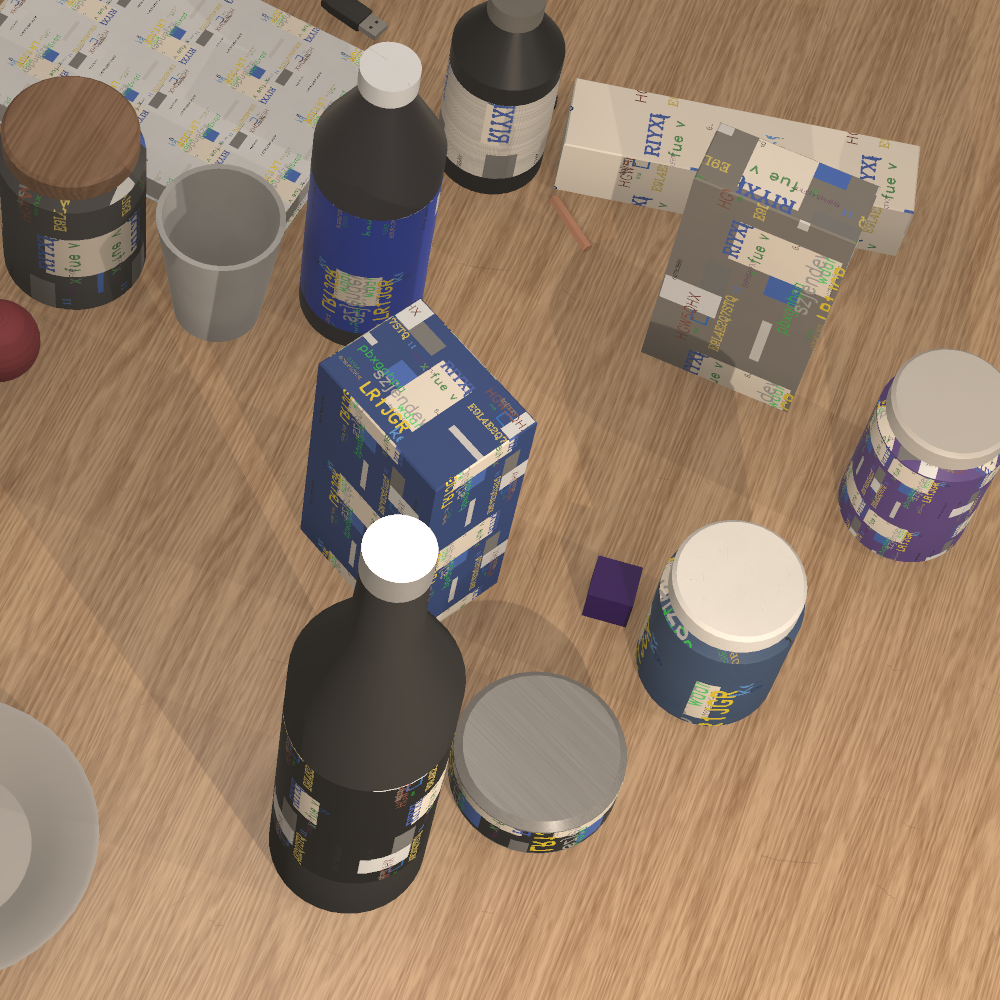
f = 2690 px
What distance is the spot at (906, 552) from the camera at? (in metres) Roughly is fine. 1.4 m
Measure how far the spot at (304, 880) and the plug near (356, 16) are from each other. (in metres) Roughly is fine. 0.5 m
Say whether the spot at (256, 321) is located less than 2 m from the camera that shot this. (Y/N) Y
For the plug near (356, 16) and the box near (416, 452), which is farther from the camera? the plug
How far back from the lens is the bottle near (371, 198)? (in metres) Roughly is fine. 1.3 m
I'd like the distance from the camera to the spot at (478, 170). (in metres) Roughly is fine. 1.5 m
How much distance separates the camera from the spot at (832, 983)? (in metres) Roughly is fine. 1.3 m
